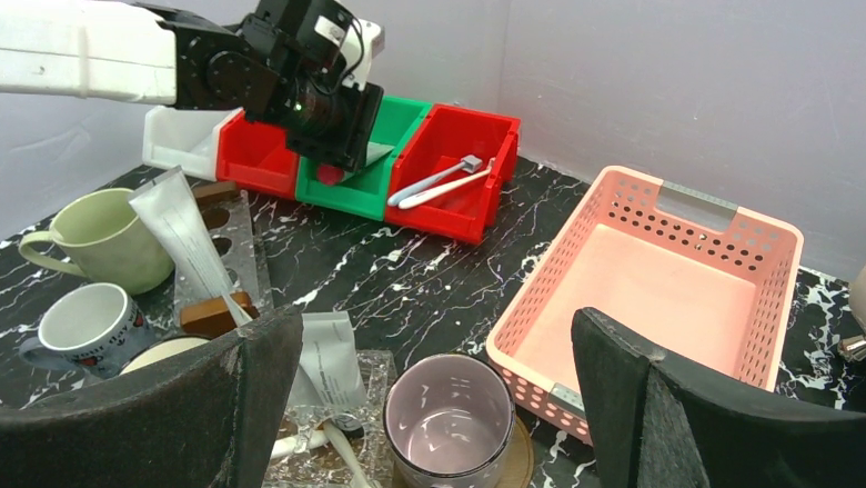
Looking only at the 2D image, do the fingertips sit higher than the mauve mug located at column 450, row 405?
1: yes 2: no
1
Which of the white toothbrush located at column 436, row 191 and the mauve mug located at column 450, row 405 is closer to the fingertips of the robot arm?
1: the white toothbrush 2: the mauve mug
2
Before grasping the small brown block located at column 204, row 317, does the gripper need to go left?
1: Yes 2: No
1
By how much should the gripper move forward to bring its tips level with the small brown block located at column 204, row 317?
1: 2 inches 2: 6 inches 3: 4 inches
2
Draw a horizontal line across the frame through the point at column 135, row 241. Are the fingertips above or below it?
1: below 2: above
1
